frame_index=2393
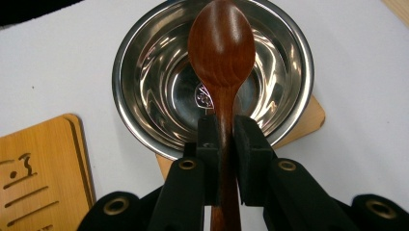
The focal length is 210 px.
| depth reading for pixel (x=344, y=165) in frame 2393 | 160mm |
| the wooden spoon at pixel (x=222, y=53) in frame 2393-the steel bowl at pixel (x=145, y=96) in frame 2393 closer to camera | the wooden spoon |
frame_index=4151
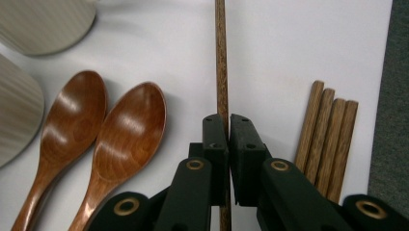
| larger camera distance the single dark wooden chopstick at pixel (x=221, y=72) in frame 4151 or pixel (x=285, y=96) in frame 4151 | pixel (x=285, y=96) in frame 4151 |
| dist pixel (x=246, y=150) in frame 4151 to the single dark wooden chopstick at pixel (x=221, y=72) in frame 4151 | 53mm |
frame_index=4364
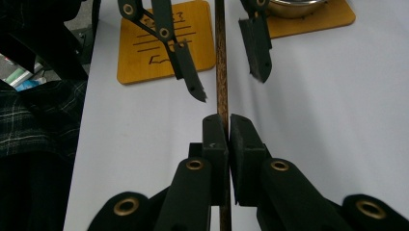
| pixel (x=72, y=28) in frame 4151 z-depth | 170mm |
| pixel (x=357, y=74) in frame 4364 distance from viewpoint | 256mm |
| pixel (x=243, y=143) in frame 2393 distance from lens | 80mm |
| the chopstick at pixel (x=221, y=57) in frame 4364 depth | 115mm |
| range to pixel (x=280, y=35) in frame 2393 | 153mm |
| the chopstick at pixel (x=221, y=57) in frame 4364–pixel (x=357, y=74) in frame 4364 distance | 229mm |
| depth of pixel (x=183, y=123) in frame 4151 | 149mm |
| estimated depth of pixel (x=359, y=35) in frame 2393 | 194mm |
